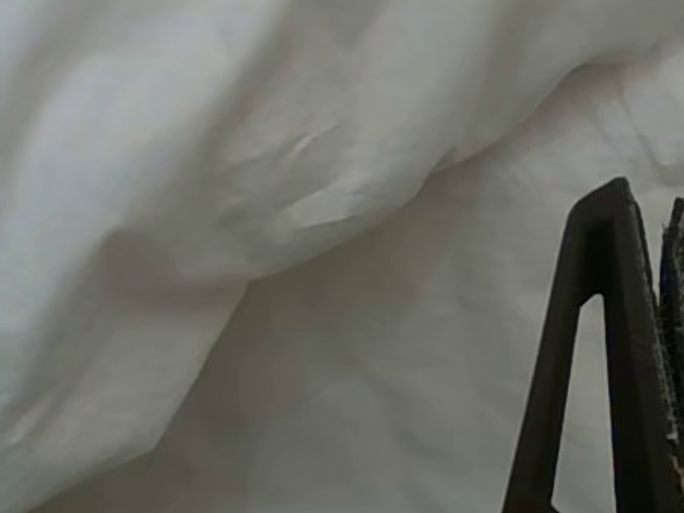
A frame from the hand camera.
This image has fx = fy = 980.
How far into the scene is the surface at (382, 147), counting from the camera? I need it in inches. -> 11.7 in
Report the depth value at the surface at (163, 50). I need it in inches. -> 10.2 in
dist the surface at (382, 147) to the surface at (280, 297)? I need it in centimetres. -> 12.3 cm
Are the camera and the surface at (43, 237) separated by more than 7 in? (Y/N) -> Y
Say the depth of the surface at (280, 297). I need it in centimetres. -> 40.4 cm
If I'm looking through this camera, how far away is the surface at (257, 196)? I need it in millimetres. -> 289 mm
